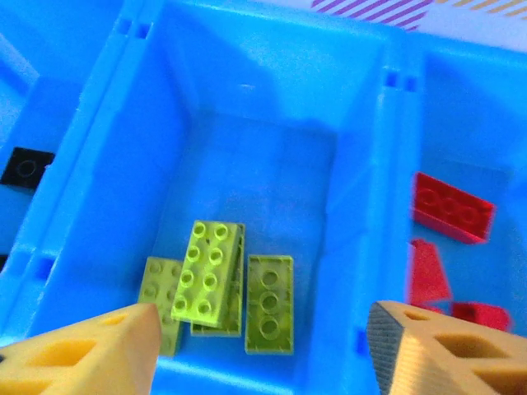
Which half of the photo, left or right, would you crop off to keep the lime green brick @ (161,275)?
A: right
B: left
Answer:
A
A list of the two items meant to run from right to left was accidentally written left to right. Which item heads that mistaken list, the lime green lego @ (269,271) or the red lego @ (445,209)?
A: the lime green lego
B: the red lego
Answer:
A
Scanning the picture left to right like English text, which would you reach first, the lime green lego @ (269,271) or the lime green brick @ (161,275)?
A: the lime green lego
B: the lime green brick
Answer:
B
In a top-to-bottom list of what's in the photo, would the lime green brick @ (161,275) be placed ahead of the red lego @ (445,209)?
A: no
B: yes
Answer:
A
